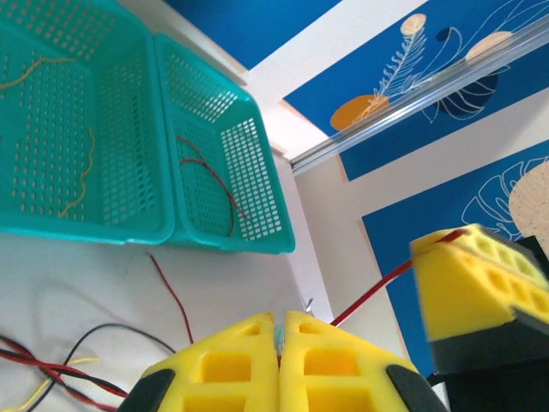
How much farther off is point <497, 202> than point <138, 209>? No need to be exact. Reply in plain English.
The difference in camera distance, point <497, 202> minus point <138, 209>, is 14 inches.
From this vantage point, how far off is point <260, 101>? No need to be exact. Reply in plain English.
From the viewpoint of this photo, point <260, 101> is 31 inches away.
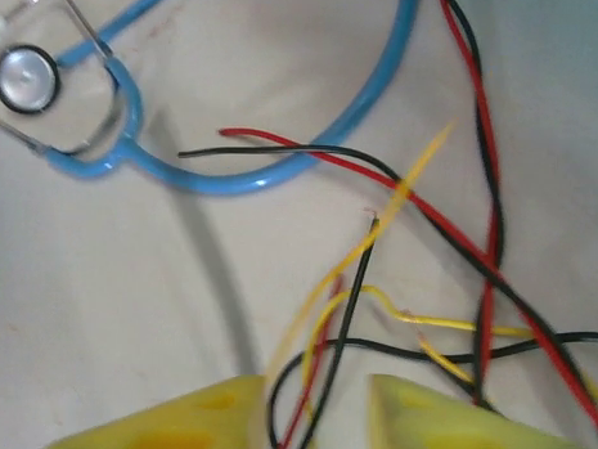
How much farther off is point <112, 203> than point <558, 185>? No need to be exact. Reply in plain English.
The difference in camera distance, point <112, 203> minus point <558, 185>, is 4 inches.
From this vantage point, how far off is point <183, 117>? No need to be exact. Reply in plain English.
From the viewpoint of this photo, point <183, 117> is 11 inches away.
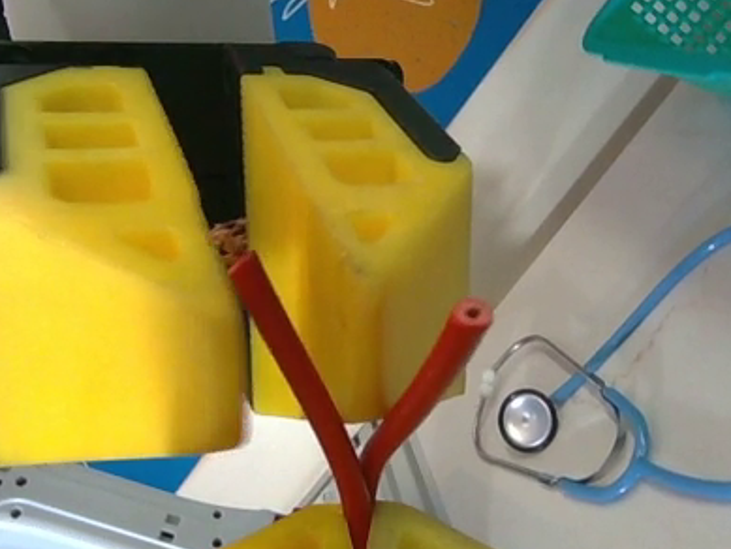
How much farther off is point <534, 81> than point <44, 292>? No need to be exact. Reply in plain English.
The difference in camera distance, point <534, 81> minus point <44, 292>, is 24 inches.
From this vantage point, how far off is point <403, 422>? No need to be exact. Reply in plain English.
From the viewpoint of this photo, point <403, 422> is 3 inches away.
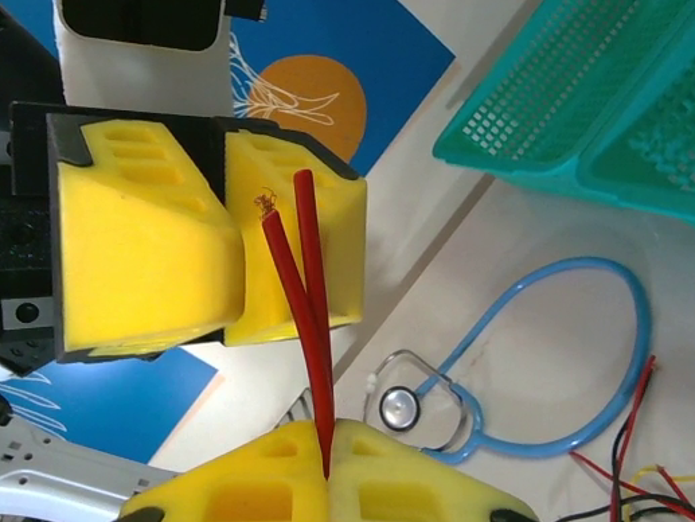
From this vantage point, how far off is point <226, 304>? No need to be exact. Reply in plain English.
From the viewpoint of this photo, point <226, 304> is 3 inches away.
